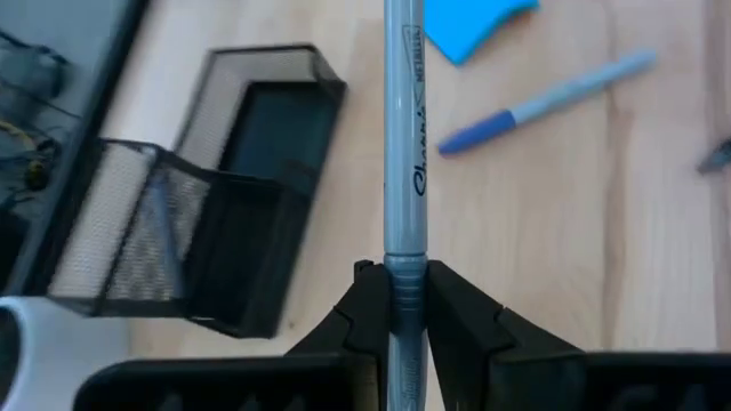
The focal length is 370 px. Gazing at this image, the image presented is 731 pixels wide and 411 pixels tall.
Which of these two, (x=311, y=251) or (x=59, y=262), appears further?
(x=59, y=262)

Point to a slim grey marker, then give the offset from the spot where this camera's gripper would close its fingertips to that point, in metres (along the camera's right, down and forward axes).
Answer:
(404, 136), offset (-0.001, -0.038, -0.012)

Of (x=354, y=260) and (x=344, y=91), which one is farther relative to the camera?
(x=344, y=91)

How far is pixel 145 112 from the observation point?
0.399 m

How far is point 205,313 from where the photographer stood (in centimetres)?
27.3

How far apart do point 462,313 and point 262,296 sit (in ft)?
0.668

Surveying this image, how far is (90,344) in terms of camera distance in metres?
0.282

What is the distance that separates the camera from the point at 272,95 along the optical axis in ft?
1.085

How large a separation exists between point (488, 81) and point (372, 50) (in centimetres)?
10.3

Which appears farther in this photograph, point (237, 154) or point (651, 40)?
point (237, 154)

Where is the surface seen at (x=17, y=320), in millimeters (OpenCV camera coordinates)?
(-258, 82, 270)

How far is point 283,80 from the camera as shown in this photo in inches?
12.49

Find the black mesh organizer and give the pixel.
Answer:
(217, 195)

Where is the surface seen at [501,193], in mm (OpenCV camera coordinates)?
(85, -10, 236)

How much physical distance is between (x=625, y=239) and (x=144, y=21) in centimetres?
55.0

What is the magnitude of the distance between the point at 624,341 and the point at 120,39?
56.6 cm

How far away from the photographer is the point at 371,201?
268mm

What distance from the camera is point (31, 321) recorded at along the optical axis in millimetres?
254

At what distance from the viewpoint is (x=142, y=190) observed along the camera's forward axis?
214mm
